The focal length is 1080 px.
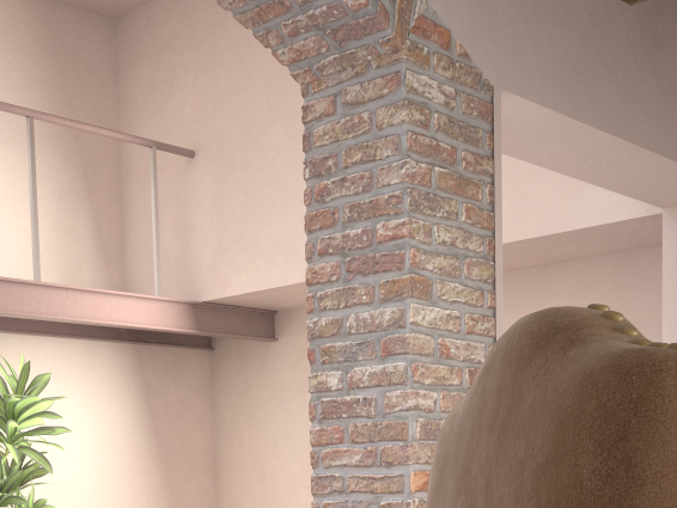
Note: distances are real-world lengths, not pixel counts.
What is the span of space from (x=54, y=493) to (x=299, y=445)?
169 centimetres

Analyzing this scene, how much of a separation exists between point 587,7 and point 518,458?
3.40m

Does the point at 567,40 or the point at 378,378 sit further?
the point at 567,40

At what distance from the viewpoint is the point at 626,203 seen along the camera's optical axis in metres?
5.28

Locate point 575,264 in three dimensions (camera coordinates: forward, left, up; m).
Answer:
(6.21, -1.31, -0.06)

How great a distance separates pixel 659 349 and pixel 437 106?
264cm

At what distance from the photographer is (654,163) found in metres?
4.35

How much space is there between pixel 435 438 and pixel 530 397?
2345 mm

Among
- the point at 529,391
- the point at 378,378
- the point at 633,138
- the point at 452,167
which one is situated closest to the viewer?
the point at 529,391

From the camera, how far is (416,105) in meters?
3.21

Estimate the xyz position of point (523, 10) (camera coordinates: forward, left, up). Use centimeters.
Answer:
(366, -57, 71)

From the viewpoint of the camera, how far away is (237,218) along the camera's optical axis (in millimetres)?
7164

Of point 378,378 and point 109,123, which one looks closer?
point 378,378

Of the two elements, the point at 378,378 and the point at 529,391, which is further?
the point at 378,378

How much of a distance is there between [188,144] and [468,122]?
14.5 ft

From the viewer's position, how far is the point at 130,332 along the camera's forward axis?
25.4 ft

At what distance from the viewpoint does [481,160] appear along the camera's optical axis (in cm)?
340

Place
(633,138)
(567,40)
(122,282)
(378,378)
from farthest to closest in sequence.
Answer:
(122,282) > (633,138) > (567,40) > (378,378)

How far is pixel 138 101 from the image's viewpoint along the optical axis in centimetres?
800

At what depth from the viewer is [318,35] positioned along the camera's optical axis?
3.27 m

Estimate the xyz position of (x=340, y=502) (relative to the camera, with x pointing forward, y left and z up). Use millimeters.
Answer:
(3147, -5, -715)

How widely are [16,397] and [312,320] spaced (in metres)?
3.56

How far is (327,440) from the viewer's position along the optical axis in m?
3.21
